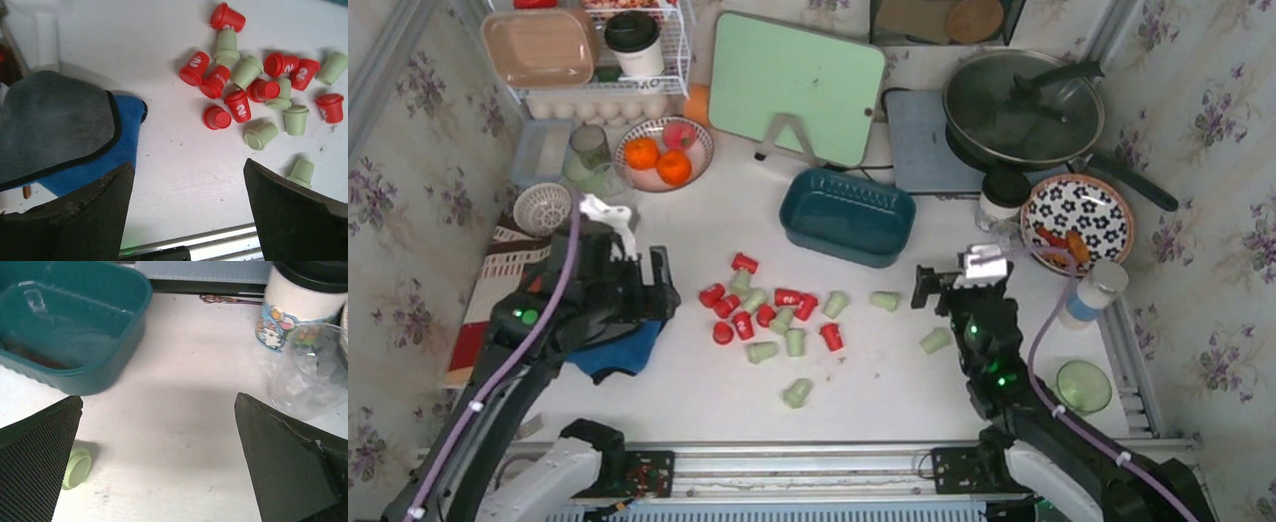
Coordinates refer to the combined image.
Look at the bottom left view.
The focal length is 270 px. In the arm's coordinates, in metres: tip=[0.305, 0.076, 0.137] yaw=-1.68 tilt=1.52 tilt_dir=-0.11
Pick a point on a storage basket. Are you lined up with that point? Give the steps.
Storage basket: pixel (94, 368)
Going straight down, the gripper lands at: (156, 470)
Gap right in the image ≈ -0.053 m
Gap up in the image ≈ 0.070 m
Image right, in the arm's axes = (cos(yaw), sin(yaw)) = (cos(-1.68), sin(-1.68)) = (-0.109, -0.994)
Image up, in the arm's axes = (-sin(yaw), cos(yaw)) = (0.994, -0.109)
Move = gap right × image right + gap up × image up = -0.053 × (-0.109, -0.994) + 0.070 × (0.994, -0.109) = (0.075, 0.045) m
New position = tip + move = (0.305, 0.076) + (0.075, 0.045) = (0.380, 0.121) m
Distance to move = √(0.075² + 0.045²) = 0.087 m
Lined up (within 0.02 m)? 0.087 ≥ 0.02, so no
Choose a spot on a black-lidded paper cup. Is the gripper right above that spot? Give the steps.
Black-lidded paper cup: pixel (294, 292)
Going straight down, the gripper lands at: (156, 470)
Gap right in the image ≈ 0.133 m
Gap up in the image ≈ 0.134 m
Image right, in the arm's axes = (cos(yaw), sin(yaw)) = (cos(-1.68), sin(-1.68)) = (-0.109, -0.994)
Image up, in the arm's axes = (-sin(yaw), cos(yaw)) = (0.994, -0.109)
Move = gap right × image right + gap up × image up = 0.133 × (-0.109, -0.994) + 0.134 × (0.994, -0.109) = (0.119, -0.147) m
New position = tip + move = (0.305, 0.076) + (0.119, -0.147) = (0.424, -0.071) m
Distance to move = √(0.119² + (-0.147)²) = 0.189 m
Lined up (within 0.02 m)? 0.189 ≥ 0.02, so no
